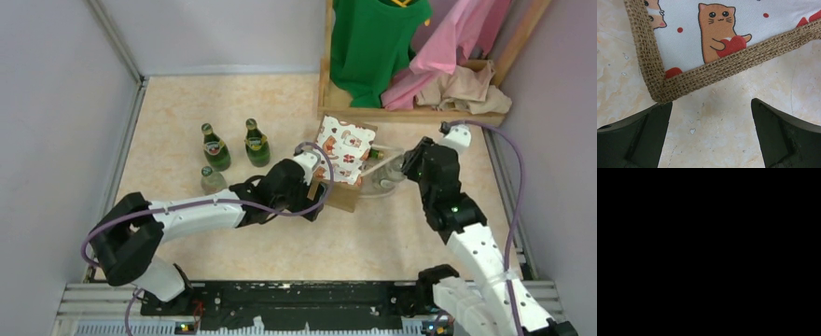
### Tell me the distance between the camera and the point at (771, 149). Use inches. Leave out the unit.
3.9

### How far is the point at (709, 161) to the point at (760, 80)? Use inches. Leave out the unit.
5.9

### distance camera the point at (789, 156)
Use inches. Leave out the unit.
3.0

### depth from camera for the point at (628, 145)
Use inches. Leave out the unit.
2.9

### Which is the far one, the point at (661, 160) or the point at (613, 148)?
point at (661, 160)

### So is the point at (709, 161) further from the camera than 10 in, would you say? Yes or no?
no

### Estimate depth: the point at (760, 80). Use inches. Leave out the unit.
8.6

